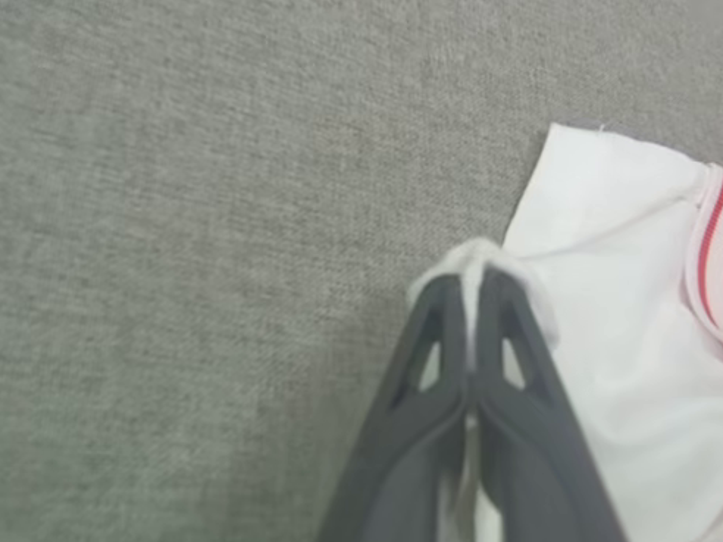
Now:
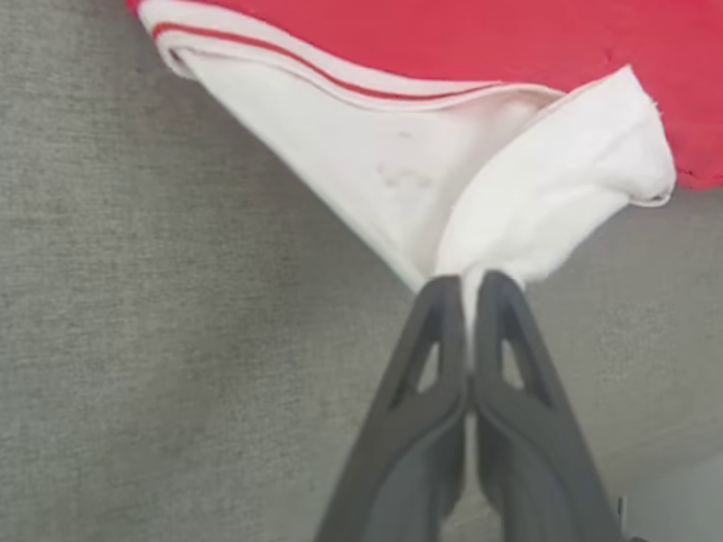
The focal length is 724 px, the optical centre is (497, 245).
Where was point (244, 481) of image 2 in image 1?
out of view
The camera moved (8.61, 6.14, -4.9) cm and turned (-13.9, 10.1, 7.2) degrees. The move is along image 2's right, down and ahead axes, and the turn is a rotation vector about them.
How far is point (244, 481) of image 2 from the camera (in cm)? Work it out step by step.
Match in image 1: out of view, so can't triangulate
Depth by eye ≈ 19.6 cm
